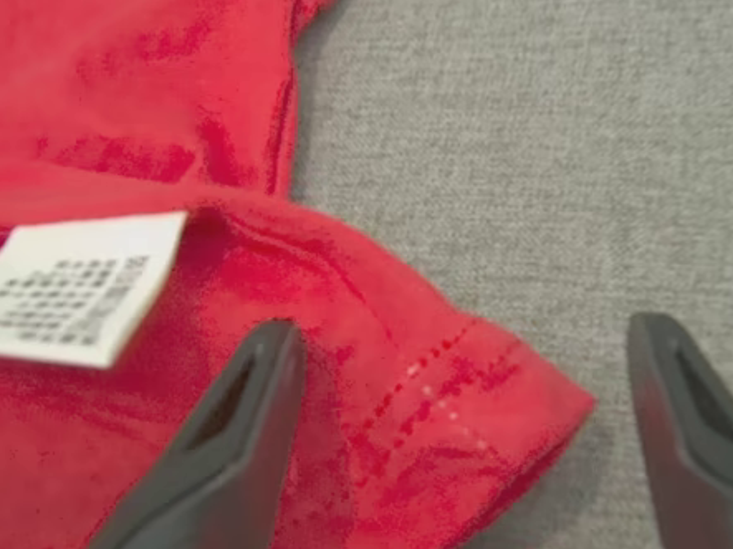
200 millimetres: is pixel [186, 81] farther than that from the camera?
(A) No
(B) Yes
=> A
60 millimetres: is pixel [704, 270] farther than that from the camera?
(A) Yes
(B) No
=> A
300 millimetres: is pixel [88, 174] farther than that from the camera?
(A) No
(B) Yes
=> A
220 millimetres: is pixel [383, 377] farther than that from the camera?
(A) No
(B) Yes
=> A
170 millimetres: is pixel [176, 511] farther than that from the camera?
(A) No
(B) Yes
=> A
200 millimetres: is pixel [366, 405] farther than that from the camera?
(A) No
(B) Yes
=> A
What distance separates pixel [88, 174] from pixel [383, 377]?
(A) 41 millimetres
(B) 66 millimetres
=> B
